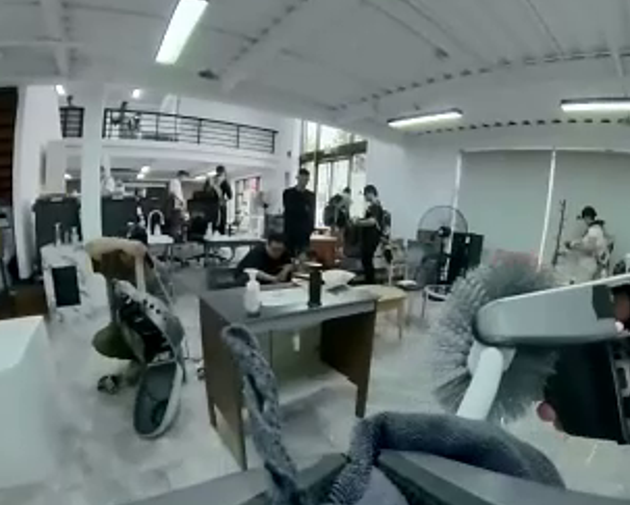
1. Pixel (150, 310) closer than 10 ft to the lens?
Yes.
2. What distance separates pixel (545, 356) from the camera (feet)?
Around 0.5 ft.
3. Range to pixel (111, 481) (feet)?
Around 3.5 ft.
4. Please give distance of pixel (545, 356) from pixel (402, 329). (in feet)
Around 9.7 ft.
